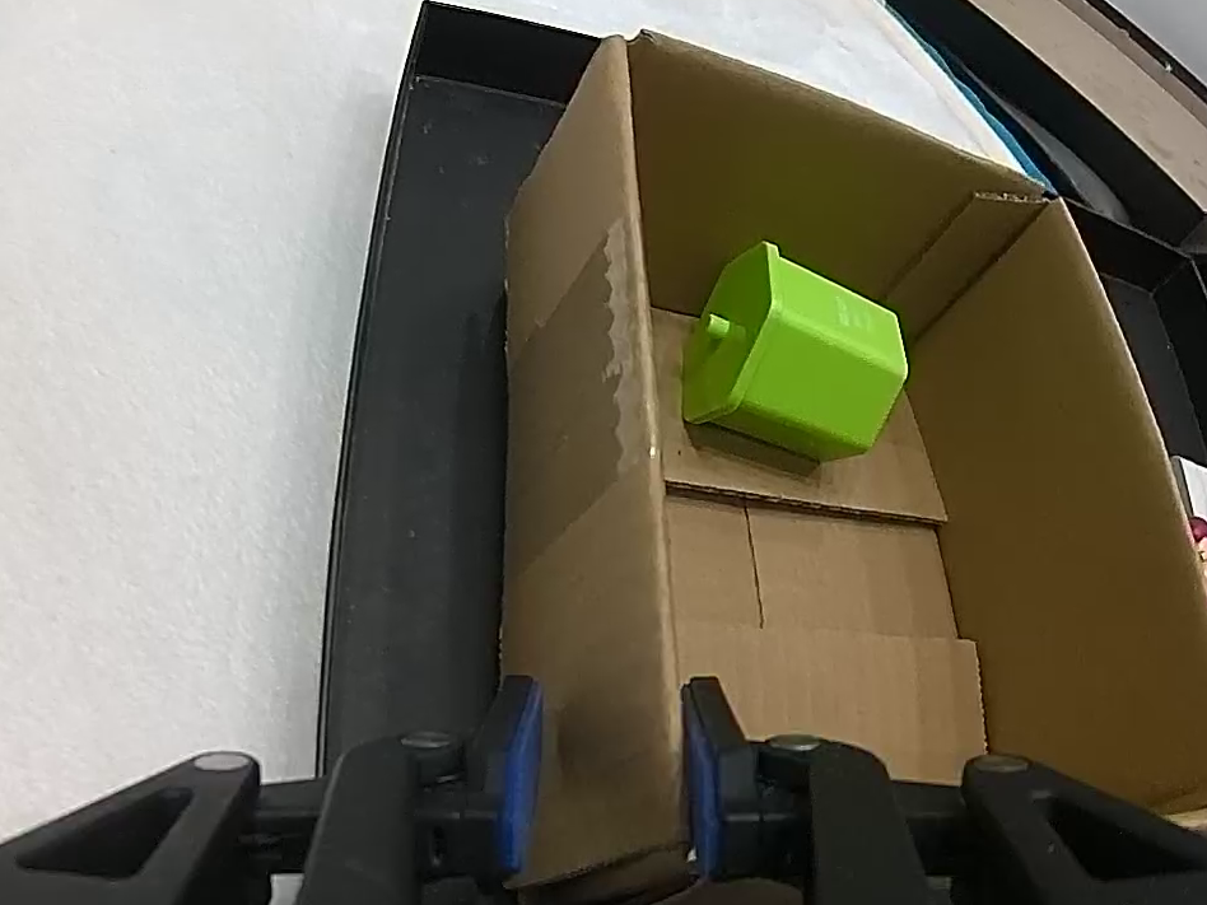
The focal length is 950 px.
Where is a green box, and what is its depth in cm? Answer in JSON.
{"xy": [793, 363], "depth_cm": 26.5}
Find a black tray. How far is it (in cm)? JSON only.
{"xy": [411, 615], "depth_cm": 23.5}
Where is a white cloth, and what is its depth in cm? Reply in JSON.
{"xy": [1, 155], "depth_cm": 26.6}
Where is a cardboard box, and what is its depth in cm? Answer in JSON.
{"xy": [992, 581], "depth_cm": 28.2}
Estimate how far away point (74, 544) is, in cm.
21.5
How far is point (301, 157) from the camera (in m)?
0.310
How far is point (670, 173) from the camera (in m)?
0.264
